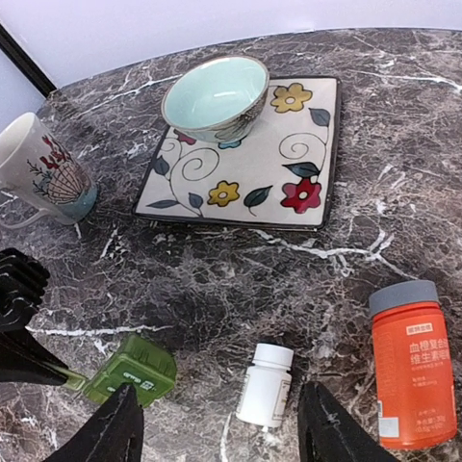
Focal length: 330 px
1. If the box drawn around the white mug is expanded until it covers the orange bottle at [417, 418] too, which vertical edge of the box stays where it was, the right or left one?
left
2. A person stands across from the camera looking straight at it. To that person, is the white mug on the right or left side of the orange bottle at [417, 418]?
right
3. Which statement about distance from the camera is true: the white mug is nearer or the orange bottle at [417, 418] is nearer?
the orange bottle is nearer
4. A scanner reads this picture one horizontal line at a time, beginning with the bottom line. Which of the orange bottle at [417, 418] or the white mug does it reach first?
the orange bottle
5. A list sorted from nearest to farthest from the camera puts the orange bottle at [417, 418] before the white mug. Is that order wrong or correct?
correct
